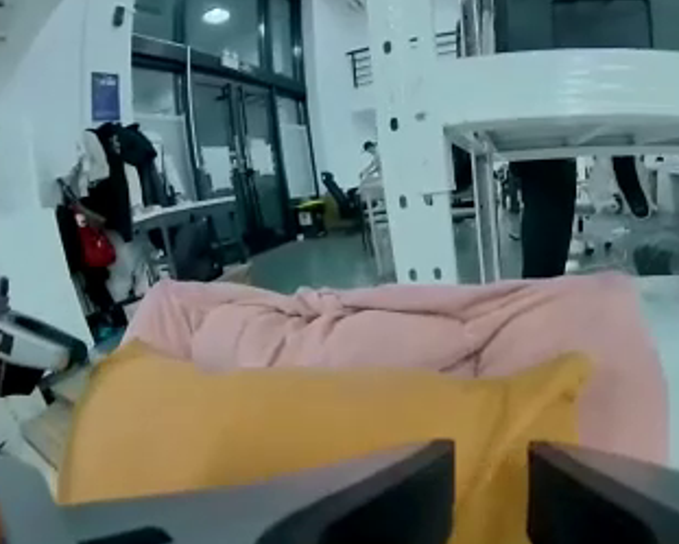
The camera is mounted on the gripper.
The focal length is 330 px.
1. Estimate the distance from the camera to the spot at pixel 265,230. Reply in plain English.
It's 17.2 ft away.
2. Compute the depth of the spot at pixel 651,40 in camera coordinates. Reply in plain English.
Maybe 0.7 ft.
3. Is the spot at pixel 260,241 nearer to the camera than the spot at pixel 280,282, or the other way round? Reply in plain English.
The spot at pixel 280,282 is closest.
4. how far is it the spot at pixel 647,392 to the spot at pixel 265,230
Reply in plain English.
Straight line: 17.5 ft.
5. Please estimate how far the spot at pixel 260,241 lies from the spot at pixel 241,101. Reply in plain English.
The distance is about 6.7 ft.
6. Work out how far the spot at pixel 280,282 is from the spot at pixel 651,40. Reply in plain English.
Around 9.6 ft, point to point.
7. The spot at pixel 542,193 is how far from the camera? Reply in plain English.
That's 3.3 ft.
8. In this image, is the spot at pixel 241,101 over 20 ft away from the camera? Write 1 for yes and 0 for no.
0
